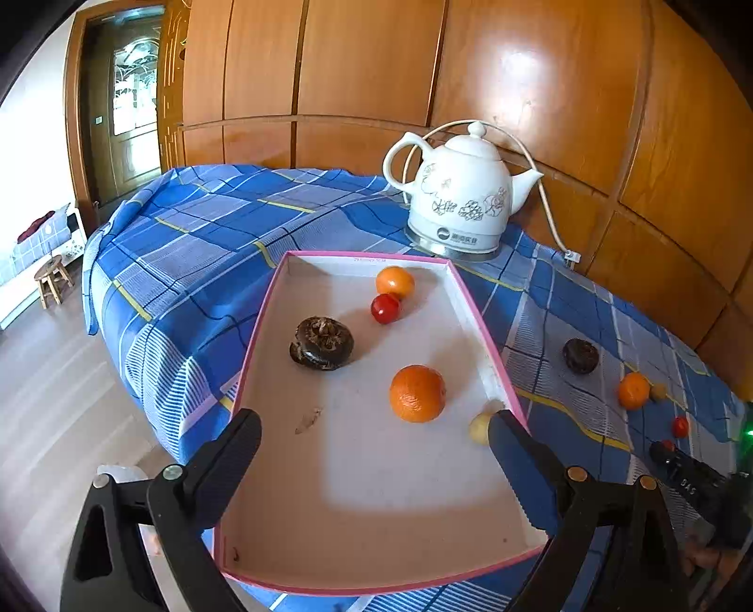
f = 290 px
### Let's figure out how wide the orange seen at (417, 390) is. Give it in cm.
about 3.6 centimetres

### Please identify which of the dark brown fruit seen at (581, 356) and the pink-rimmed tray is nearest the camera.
the pink-rimmed tray

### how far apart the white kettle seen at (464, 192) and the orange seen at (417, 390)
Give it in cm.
about 27.6 centimetres

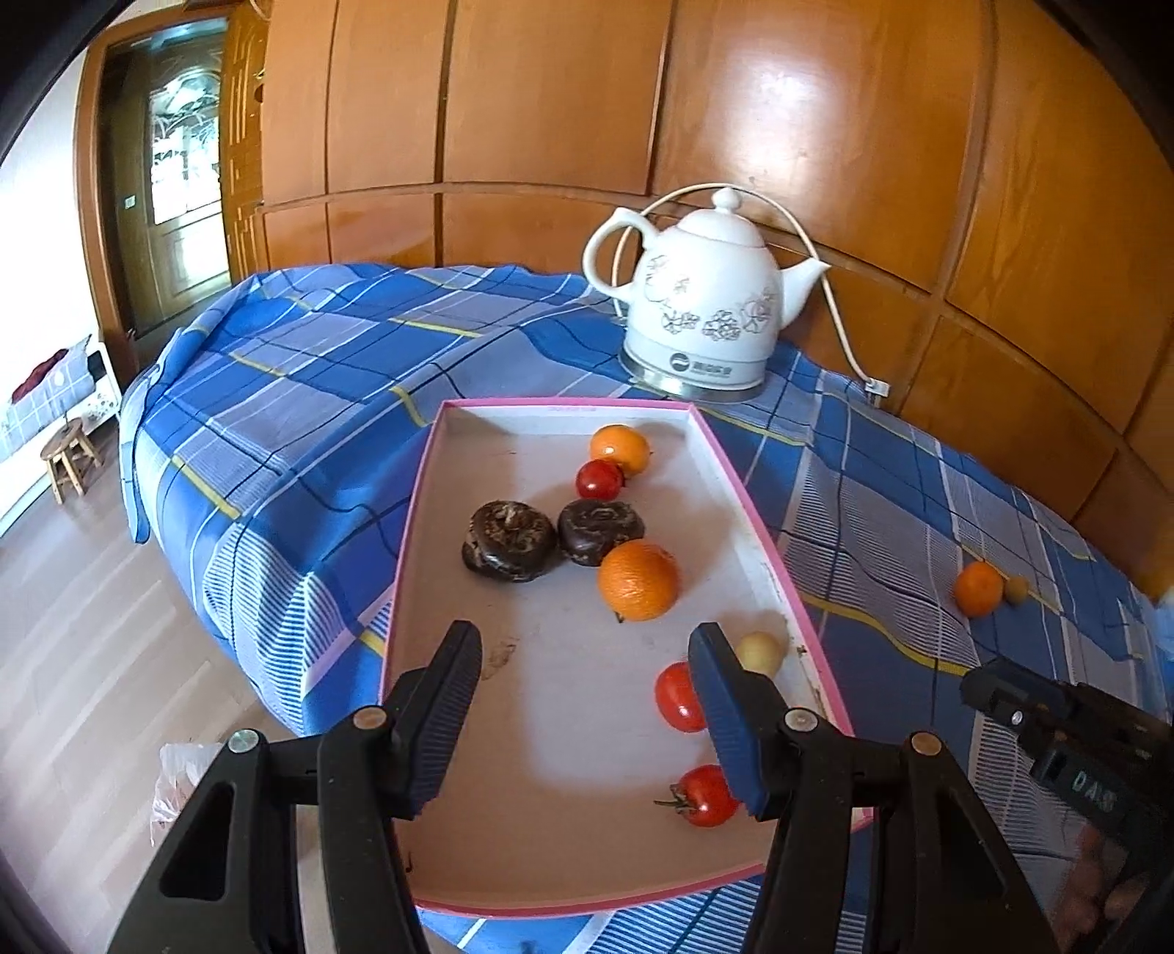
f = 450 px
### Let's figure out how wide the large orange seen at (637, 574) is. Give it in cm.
about 3.7 centimetres

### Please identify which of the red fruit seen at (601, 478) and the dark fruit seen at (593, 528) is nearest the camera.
the dark fruit

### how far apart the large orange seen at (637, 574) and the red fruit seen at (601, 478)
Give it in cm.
about 8.5 centimetres

